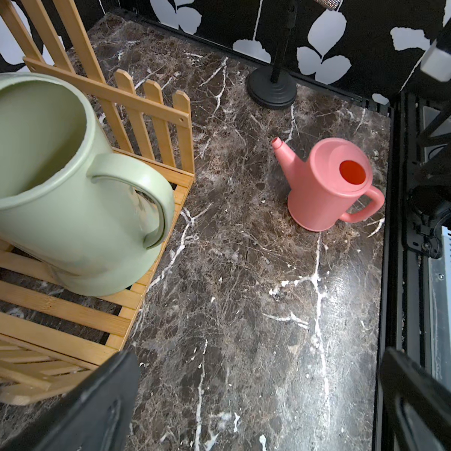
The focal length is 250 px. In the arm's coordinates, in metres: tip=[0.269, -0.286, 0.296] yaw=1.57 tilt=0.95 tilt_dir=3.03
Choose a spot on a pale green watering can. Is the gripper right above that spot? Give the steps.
Pale green watering can: pixel (12, 158)
Going straight down, the gripper lands at: (228, 359)
Gap right in the image ≈ -0.192 m
Gap up in the image ≈ 0.139 m
Image right, in the arm's axes = (cos(yaw), sin(yaw)) = (cos(1.57), sin(1.57)) = (0.001, 1.000)
Image up, in the arm's axes = (-sin(yaw), cos(yaw)) = (-1.000, 0.001)
Move = gap right * image right + gap up * image up = -0.192 * (0.001, 1.000) + 0.139 * (-1.000, 0.001) = (-0.139, -0.192) m
New position = tip + move = (0.269, -0.286) + (-0.139, -0.192) = (0.130, -0.478) m
Distance to move = sqrt((-0.139)^2 + (-0.192)^2) = 0.237 m
Lined up (within 0.02 m)? 0.237 >= 0.02, so no
